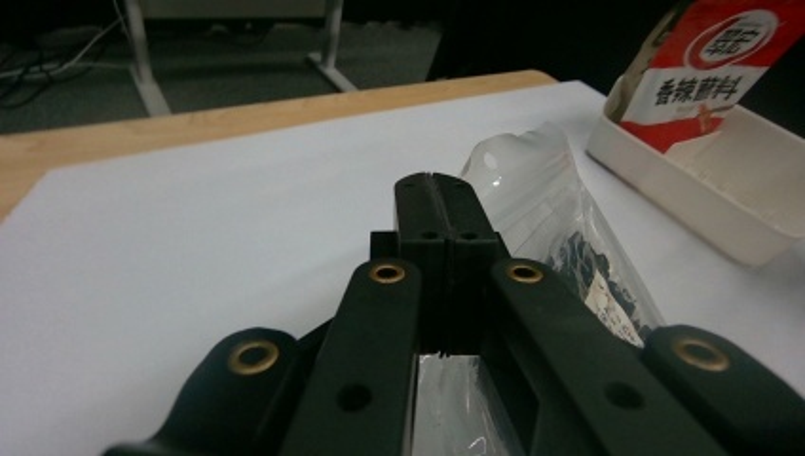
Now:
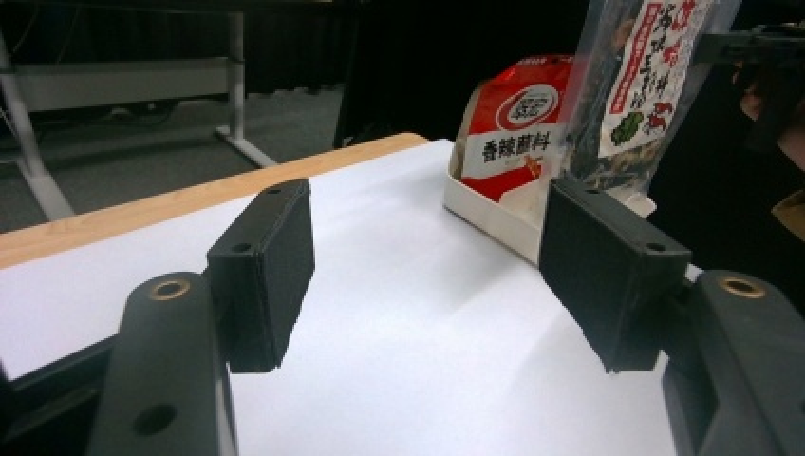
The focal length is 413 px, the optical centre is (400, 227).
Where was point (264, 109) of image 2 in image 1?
[355, 40]
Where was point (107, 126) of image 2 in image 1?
[207, 42]
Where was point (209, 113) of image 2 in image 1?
[302, 38]
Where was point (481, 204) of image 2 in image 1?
[641, 154]
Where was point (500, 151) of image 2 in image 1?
[676, 93]
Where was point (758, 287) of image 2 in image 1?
on the gripper
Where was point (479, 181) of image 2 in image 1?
[642, 127]
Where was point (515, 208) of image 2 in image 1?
[669, 166]
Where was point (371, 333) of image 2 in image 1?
hidden
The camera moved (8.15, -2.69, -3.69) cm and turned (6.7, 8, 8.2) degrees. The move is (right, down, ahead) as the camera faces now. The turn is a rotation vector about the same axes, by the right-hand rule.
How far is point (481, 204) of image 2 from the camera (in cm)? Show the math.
In image 1: (641, 154)
Lens distortion: small
Corrected for the turn = (641, 154) rotated by (-6.7, -8, -8.2) degrees = (558, 179)
Shift in x = 558 - 481 = 77 px
Pixels from centre = 558 - 400 = 158 px
Depth = (focal length · move right - pixels from centre · move ahead) / shift = (413 · 8.15 - 158 · (-3.69)) / 77 = (3365.95 - (-583.02)) / 77 = 3948.97 / 77 = 51.3 cm
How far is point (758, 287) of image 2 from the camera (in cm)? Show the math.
In image 1: it moves with the camera, so can't triangulate
Estimated depth ≈ 6.9 cm
